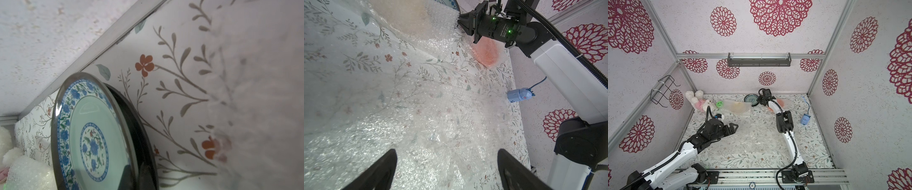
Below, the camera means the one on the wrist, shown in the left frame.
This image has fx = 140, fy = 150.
**how about the point at (186, 7), is it farther than 6 inches from the camera**
No.

**Please compute the straight-line distance between the round blue-green patterned plate at (89, 141) and the point at (264, 29). Give it in inches. Tell me briefly.**
Looks like 7.0 inches.

**Is the point at (62, 133) or is the point at (90, 93) the farther one from the camera? Answer in a sentence.**
The point at (62, 133) lies farther out.

**Please tell me the depth of the round blue-green patterned plate at (89, 141) as seen from the camera. Give it in inches. Tell me briefly.**
Approximately 6.4 inches.

**What depth would a depth sensor at the camera report for the point at (236, 6) (inches)? Answer in a sentence.**
That's 3.4 inches.

**What depth would a depth sensor at the camera report for the point at (33, 119) (inches)? Tell me briefly.**
About 12.4 inches from the camera.

**Is the point at (166, 67) more remote from the camera than the point at (264, 29)?**
Yes.

**Measure the straight-line distance from the point at (186, 7) to the point at (236, 6). Give it in inches. Answer in a sentence.**
It's about 1.2 inches.

